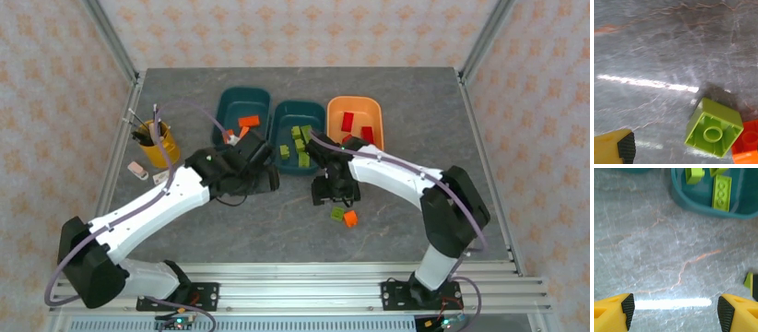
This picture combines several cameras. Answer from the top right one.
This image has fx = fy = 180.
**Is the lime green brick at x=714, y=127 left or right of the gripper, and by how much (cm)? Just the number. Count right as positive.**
1.2

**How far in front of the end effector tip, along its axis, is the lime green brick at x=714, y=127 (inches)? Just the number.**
1.1

